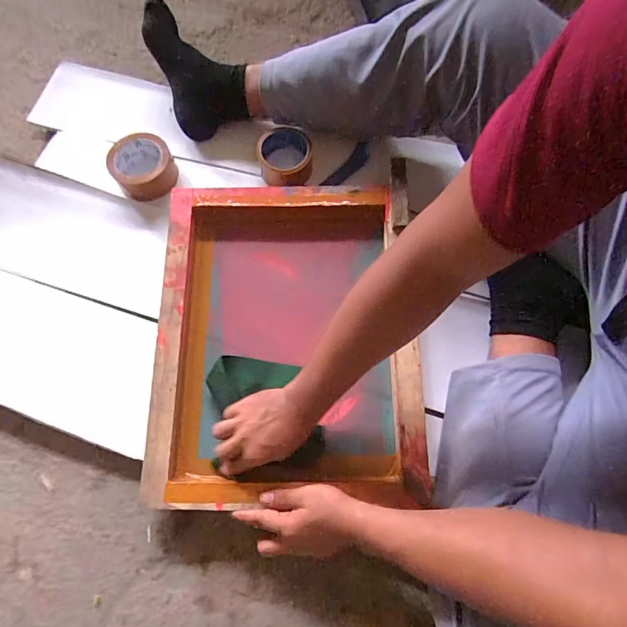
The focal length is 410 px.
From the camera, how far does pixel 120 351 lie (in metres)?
0.627

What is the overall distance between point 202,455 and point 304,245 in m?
0.345

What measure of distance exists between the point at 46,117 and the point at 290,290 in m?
0.540

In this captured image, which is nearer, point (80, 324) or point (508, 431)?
point (508, 431)

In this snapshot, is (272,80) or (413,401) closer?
(413,401)

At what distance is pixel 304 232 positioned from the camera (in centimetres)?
65.5

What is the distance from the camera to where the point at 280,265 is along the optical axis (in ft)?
2.150

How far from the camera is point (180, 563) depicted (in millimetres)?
557

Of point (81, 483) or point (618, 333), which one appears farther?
point (81, 483)

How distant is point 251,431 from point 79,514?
11.37 inches

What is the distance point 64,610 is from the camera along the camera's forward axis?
54.0cm

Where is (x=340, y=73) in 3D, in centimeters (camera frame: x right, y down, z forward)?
(4.0, -34.7, 60.0)

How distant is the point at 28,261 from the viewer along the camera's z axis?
0.659m

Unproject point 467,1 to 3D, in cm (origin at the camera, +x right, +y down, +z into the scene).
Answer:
(18.9, -38.2, 50.8)

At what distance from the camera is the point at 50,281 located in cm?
65.4

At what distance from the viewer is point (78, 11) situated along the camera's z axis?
0.818 m

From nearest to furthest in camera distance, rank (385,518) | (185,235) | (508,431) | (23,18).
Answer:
(385,518) → (508,431) → (185,235) → (23,18)

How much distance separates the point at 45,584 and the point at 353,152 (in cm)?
76.2

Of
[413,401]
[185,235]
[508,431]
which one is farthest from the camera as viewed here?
[185,235]

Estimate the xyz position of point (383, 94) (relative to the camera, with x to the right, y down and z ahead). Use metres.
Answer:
(0.102, -0.319, 0.604)

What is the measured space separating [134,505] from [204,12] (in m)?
0.973

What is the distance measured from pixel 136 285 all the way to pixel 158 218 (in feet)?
0.396

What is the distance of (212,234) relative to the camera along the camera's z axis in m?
0.643
